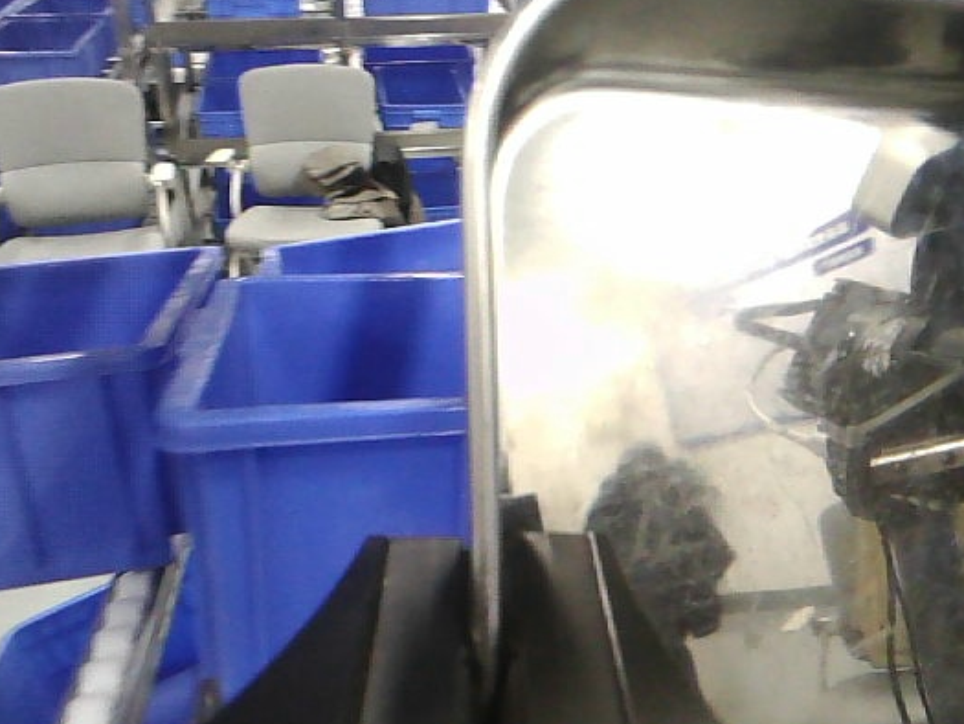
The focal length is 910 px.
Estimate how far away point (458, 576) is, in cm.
11.0
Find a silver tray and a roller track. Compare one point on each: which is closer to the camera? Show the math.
Silver tray: at (715, 296), depth ≈ 17.1 cm
Roller track: at (92, 717), depth ≈ 53.7 cm
Comparison: 17.1 < 53.7
Closer: silver tray
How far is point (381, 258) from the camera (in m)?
0.95
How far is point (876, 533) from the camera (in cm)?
20.1
